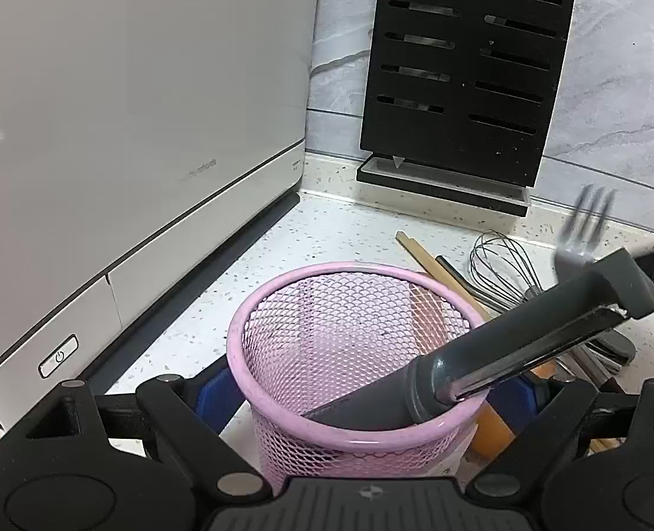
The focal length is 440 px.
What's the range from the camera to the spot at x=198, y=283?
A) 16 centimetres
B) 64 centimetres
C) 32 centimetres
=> C)
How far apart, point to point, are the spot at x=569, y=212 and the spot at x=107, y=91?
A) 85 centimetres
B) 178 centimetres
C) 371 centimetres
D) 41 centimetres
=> D)
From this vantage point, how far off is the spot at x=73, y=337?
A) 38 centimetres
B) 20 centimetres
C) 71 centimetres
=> B)
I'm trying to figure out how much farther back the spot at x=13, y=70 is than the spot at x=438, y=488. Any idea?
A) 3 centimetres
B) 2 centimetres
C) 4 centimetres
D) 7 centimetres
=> D)
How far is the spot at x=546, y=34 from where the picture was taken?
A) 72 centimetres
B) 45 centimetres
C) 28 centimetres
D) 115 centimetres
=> C)
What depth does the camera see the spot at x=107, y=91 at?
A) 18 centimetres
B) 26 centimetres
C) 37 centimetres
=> A)
